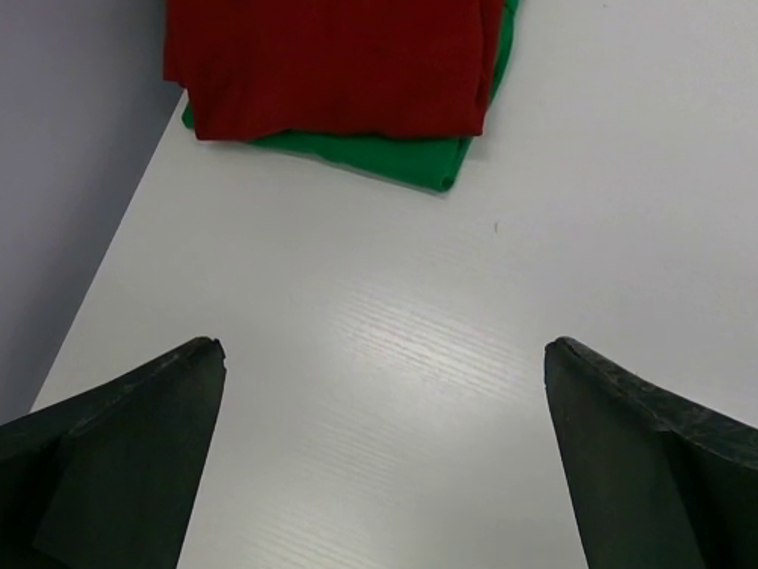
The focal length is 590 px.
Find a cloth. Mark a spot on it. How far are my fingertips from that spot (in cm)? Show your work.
Where the fingertips would meet: pixel (380, 348), depth ≈ 14.9 cm
Cloth: pixel (344, 21), depth ≈ 39.1 cm
Forward = object depth - fingertip depth = 39.1 - 14.9 = 24.2 cm
Right of the fingertips ≈ -3.4 cm
Down from the fingertips ≈ -19.0 cm
Total distance = sqrt(forward^2 + right^2 + down^2) = sqrt(24.2^2 + (-3.4)^2 + (-19.0)^2) = 31.0 cm
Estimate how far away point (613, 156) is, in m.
0.42
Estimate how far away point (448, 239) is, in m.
0.43
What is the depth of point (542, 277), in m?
0.41
